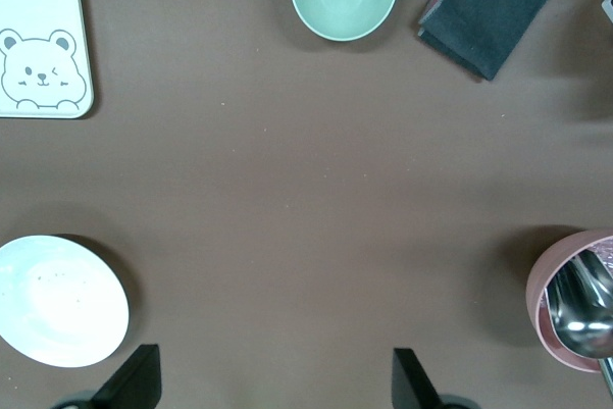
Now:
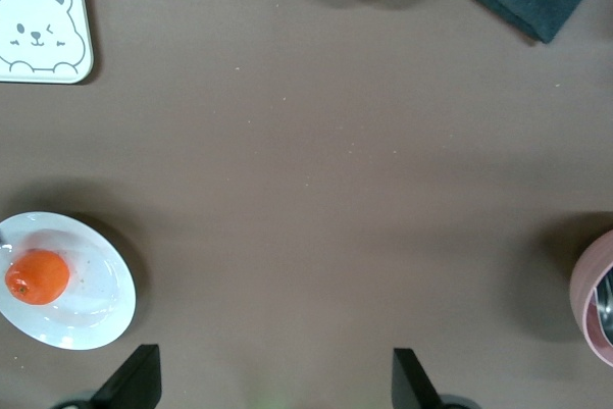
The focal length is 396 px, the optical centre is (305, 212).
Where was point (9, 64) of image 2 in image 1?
[16, 102]
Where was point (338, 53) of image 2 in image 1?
[311, 90]
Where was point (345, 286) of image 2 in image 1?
[324, 299]
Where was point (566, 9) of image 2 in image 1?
[503, 53]
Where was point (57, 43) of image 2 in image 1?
[61, 83]
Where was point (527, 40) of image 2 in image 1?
[474, 77]
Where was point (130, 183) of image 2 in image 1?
[125, 207]
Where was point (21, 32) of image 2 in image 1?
[29, 74]
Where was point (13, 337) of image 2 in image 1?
[8, 357]
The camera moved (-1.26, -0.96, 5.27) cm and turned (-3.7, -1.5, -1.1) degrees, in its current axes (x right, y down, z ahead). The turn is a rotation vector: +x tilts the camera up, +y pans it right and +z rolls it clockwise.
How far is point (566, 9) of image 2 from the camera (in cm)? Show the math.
Same point in image 1: (503, 53)
Lens distortion: small
With the camera's turn undone = (503, 53) rotated by (3.7, 1.5, 1.1) degrees = (526, 24)
Parallax in x = 526 - 566 = -40 px
Pixels from centre = 526 - 305 = 221 px
Depth = (focal length * move right - pixels from centre * move ahead) / parallax = (396 * (-1.26) - 221 * 5.27) / (-40) = (-498.96 - 1164.67) / (-40) = -1663.63 / (-40) = 41.6 cm
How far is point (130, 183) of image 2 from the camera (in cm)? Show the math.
Same point in image 1: (125, 207)
Lens distortion: small
With the camera's turn undone = (125, 207) rotated by (3.7, 1.5, 1.1) degrees = (137, 178)
Parallax in x = 137 - 130 = 7 px, too small to triangulate
Depth by eye ≈ 53.4 cm
